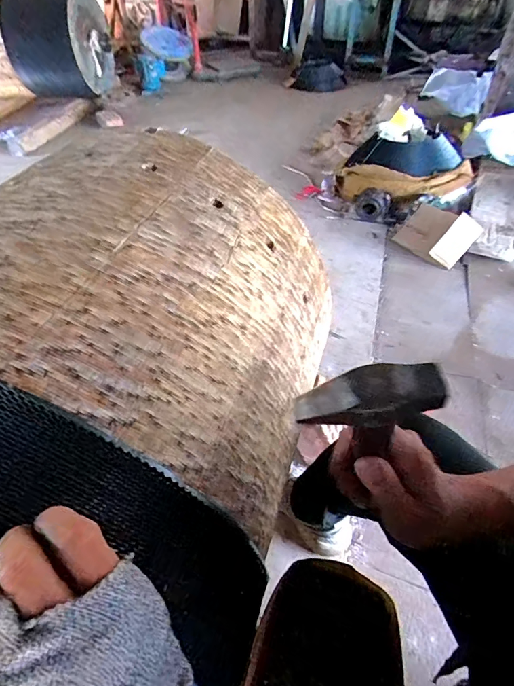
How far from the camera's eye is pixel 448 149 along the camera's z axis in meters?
1.800

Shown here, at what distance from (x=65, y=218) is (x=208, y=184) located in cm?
19.2

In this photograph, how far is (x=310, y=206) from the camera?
1860 mm

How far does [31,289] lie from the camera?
0.348 m

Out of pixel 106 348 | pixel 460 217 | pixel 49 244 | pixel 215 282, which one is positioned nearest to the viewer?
pixel 106 348

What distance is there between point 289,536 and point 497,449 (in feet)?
1.943

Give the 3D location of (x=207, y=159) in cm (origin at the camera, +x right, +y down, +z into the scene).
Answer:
(-6.9, -25.3, 55.3)

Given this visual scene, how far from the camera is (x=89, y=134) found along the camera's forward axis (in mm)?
2416

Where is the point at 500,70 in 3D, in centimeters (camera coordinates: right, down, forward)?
(127.6, -142.2, 209.3)

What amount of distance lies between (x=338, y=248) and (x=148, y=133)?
3.690 feet

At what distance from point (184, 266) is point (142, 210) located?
0.283ft

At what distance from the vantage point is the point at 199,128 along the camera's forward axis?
8.139ft

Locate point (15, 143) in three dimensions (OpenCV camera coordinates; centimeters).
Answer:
(-139.3, -114.6, 230.2)

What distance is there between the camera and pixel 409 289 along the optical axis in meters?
1.424

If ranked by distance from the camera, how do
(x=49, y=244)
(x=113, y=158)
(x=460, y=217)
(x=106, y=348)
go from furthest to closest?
1. (x=460, y=217)
2. (x=113, y=158)
3. (x=49, y=244)
4. (x=106, y=348)

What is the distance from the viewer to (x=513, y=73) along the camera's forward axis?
1.991 m

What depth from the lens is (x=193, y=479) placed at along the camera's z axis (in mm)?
343

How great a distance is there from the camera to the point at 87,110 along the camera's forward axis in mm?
2399

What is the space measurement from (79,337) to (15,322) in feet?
0.161

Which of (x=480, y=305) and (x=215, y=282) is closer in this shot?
(x=215, y=282)

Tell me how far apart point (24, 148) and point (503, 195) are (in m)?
2.451

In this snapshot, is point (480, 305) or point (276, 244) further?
point (480, 305)
